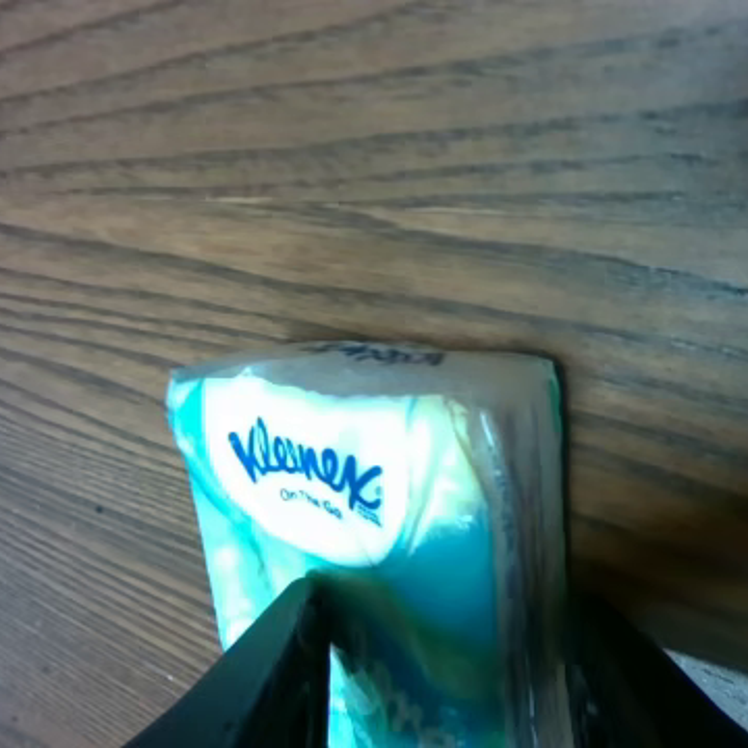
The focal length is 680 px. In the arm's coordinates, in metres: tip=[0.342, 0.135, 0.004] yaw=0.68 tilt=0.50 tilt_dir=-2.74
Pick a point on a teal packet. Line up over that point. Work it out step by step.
Teal packet: pixel (372, 453)
Spot straight below the gripper: (464, 618)
Gap right in the image ≈ -0.007 m
Gap up in the image ≈ 0.028 m
Image right, in the arm's axes = (cos(yaw), sin(yaw)) = (cos(0.68), sin(0.68)) = (0.778, 0.629)
Image up, in the arm's axes = (-sin(yaw), cos(yaw)) = (-0.629, 0.778)
Move = gap right × image right + gap up × image up = -0.007 × (0.778, 0.629) + 0.028 × (-0.629, 0.778) = (-0.023, 0.017) m
Goal = tip + move = (0.342, 0.135) + (-0.023, 0.017) = (0.319, 0.152) m
Length of the move = √((-0.023)² + 0.017²) = 0.029 m
Lined up already (within 0.02 m)? 0.029 ≥ 0.02, so no
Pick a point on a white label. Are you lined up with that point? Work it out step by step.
White label: pixel (308, 449)
Spot straight below the gripper: (464, 618)
Gap right in the image ≈ -0.018 m
Gap up in the image ≈ 0.026 m
Image right, in the arm's axes = (cos(yaw), sin(yaw)) = (cos(0.68), sin(0.68)) = (0.778, 0.629)
Image up, in the arm's axes = (-sin(yaw), cos(yaw)) = (-0.629, 0.778)
Move = gap right × image right + gap up × image up = -0.018 × (0.778, 0.629) + 0.026 × (-0.629, 0.778) = (-0.030, 0.009) m
Goal = tip + move = (0.342, 0.135) + (-0.030, 0.009) = (0.312, 0.144) m
Length of the move = √((-0.030)² + 0.009²) = 0.031 m
Lined up (within 0.02 m)? 0.031 ≥ 0.02, so no
